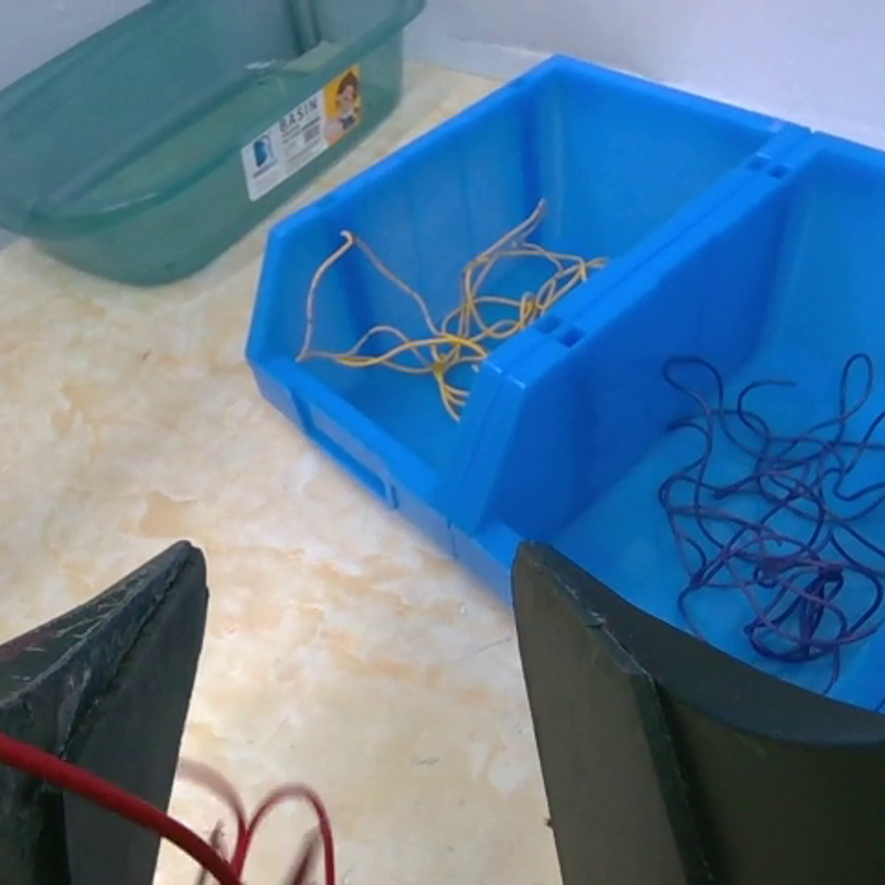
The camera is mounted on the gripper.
**Question:** How much lateral travel brings the tool tip in line with the blue bin at (587, 139)?
A: left: 12 centimetres B: right: 12 centimetres
**Answer:** B

**Question:** How far must you still advance to be level with the blue bin at (587, 139)?
A: 155 centimetres B: 34 centimetres C: 72 centimetres
**Answer:** B

